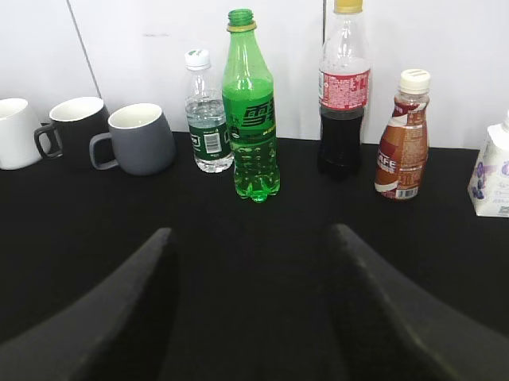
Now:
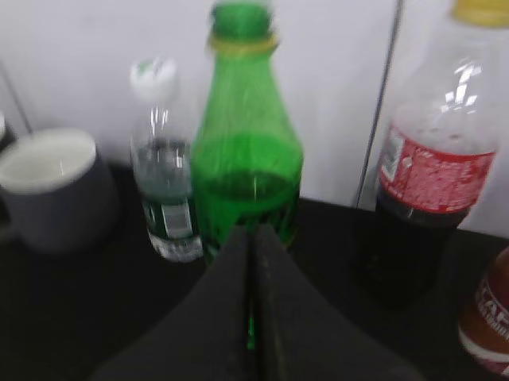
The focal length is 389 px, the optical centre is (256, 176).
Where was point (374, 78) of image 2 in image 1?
[318, 55]
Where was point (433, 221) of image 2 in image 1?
[345, 116]
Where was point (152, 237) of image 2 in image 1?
[198, 161]
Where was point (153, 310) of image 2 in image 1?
[204, 191]
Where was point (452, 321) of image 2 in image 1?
[370, 179]
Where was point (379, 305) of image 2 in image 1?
[330, 177]
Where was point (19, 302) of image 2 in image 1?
[128, 195]
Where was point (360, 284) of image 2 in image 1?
[320, 170]
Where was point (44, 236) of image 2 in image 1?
[137, 163]
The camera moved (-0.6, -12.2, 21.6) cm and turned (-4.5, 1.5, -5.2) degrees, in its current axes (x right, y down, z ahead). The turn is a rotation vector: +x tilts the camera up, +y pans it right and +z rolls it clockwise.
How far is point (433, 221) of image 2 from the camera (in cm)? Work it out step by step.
Same point in image 1: (345, 116)
Lens distortion: small
With the camera's turn undone = (345, 116) rotated by (4.5, -1.5, 5.2) degrees = (342, 93)
Parallax in y = 93 − 221 = -128 px
Pixels from centre = 93 − 176 = -83 px
Depth = (focal length × move down − pixels from centre × move ahead) ÷ parallax = (389 × (-12.2) − (-83) × 21.6) ÷ (-128) = (-4745.8 − (-1792.8)) ÷ (-128) = -2953 ÷ (-128) = 23.1 cm
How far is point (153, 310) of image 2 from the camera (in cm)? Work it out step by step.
Same point in image 1: (204, 191)
Lens distortion: small
With the camera's turn undone = (204, 191) rotated by (4.5, -1.5, 5.2) degrees = (194, 155)
Parallax in y = 155 − 310 = -155 px
Pixels from centre = 155 − 176 = -21 px
Depth = (focal length × move down − pixels from centre × move ahead) ÷ parallax = (389 × (-12.2) − (-21) × 21.6) ÷ (-155) = (-4745.8 − (-453.6)) ÷ (-155) = -4292.2 ÷ (-155) = 27.7 cm
